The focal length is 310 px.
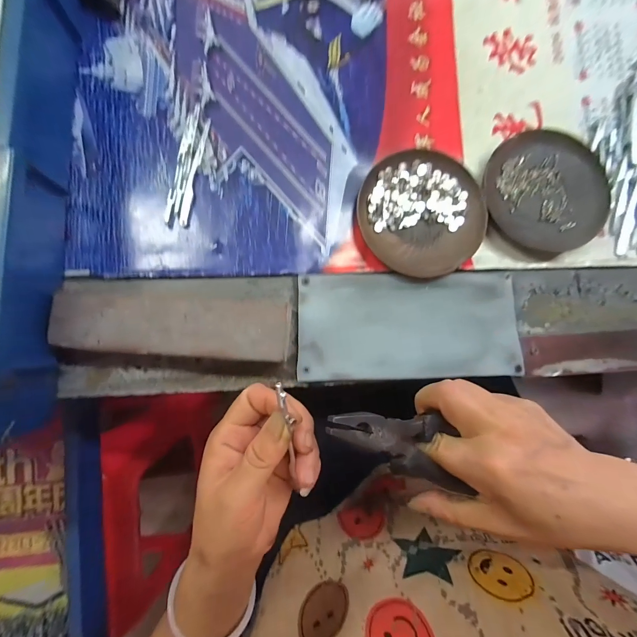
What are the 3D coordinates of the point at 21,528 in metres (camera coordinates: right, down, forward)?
(-0.398, 0.282, 0.402)

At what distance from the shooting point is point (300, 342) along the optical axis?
0.274 meters

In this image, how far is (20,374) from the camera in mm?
210

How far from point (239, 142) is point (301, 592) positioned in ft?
1.340

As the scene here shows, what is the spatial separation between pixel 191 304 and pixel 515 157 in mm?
325

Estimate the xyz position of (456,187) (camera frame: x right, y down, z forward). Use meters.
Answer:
(0.127, -0.120, 0.294)

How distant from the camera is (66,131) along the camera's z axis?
277mm

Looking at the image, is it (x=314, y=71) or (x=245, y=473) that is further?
(x=314, y=71)

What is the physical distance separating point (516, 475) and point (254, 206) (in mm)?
285

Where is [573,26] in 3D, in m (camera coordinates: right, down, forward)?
(0.263, -0.301, 0.336)

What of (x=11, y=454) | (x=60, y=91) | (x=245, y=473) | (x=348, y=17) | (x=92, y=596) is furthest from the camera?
(x=11, y=454)

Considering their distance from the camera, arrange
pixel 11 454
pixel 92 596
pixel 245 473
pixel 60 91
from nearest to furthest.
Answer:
pixel 245 473 → pixel 60 91 → pixel 92 596 → pixel 11 454

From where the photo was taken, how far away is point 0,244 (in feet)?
0.652

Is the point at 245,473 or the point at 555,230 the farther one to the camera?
the point at 555,230

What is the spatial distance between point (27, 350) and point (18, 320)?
0.88 inches

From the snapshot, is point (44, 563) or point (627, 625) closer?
point (627, 625)

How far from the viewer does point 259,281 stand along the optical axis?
284 millimetres

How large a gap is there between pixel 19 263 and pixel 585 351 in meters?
0.468

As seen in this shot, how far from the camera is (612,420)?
2.858ft

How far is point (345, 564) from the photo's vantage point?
27.6cm

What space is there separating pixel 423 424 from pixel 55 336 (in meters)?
0.284

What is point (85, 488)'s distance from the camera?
1.205 feet

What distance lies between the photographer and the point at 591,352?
29.6 centimetres
